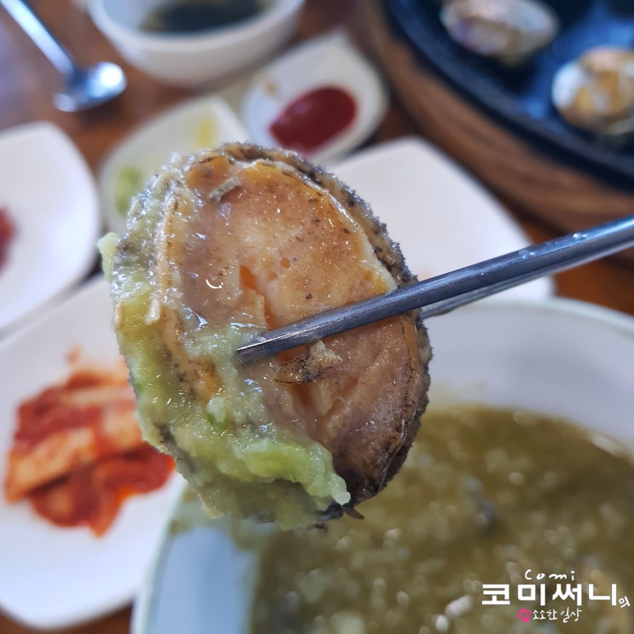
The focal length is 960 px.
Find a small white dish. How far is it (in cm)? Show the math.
Position in the image: (435, 210)
Edge pixels: (355, 154), (551, 292)
Size in pixels = √((551 − 355)² + (292 − 154)²) = 240 px
True size ≈ 12.2 cm
Distance = focal length × true size / size in pixels = 960 × 12.2 / 240 = 48.8 cm
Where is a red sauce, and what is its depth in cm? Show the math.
Position in the image: (314, 119)
Edge pixels: (276, 138), (353, 99)
Size in pixels = √((353 − 276)² + (138 − 99)²) = 86 px
True size ≈ 4.8 cm
Distance = focal length × true size / size in pixels = 960 × 4.8 / 86 = 53.6 cm
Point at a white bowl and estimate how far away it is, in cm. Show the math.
Position in the image: (160, 149)
Edge pixels: (101, 195), (225, 103)
Size in pixels = √((225 − 101)² + (195 − 103)²) = 154 px
True size ≈ 8.7 cm
Distance = focal length × true size / size in pixels = 960 × 8.7 / 154 = 54.2 cm
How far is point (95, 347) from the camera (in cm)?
47.9
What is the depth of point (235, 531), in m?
0.345
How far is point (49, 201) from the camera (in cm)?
53.7
